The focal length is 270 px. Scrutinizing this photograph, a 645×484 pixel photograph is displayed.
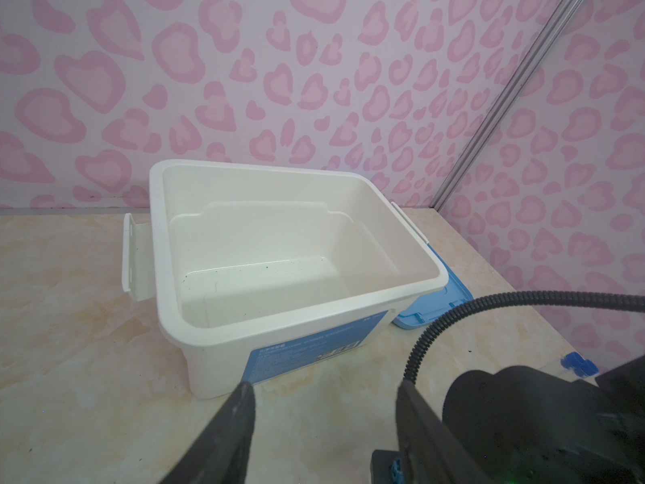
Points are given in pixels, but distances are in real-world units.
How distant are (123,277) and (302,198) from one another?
0.890 ft

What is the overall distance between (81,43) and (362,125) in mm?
485

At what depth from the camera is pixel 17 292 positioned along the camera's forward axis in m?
0.331

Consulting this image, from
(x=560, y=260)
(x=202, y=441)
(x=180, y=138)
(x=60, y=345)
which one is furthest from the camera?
(x=560, y=260)

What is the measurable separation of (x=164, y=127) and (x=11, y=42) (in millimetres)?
173

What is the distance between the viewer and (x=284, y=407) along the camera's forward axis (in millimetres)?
338

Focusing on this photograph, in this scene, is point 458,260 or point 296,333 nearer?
point 296,333

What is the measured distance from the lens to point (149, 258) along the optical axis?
256 mm

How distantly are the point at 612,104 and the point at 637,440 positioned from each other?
74.6 centimetres

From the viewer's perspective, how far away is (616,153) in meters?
0.592

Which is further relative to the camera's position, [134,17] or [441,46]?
[441,46]

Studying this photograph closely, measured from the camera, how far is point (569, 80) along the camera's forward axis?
64.5 centimetres

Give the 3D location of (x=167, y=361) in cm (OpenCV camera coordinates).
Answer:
(-19.0, 13.6, 33.1)

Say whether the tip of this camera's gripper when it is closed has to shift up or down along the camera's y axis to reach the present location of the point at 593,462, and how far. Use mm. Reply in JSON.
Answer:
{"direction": "down", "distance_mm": 50}

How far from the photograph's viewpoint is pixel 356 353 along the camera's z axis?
0.425 metres

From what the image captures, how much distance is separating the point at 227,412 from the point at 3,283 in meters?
0.445

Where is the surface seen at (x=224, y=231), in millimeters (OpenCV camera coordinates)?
(-148, -14, 408)

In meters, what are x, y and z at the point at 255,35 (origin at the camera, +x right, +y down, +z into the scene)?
(-0.105, -0.304, 0.426)

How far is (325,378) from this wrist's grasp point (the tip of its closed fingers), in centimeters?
31.6

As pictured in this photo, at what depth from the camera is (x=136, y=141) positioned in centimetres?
44.4

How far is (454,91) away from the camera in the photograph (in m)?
0.674

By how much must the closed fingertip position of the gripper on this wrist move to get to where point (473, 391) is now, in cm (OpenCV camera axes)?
(9.9, 4.0, 8.3)

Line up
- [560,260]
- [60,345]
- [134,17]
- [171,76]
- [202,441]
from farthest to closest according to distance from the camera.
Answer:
[560,260], [171,76], [134,17], [60,345], [202,441]

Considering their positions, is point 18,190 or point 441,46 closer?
point 18,190

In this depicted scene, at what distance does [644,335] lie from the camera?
1.884 ft

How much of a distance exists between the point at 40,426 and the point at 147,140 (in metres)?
0.376

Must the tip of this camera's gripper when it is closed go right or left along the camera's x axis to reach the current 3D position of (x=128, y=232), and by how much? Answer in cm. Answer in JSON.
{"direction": "left", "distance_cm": 18.4}
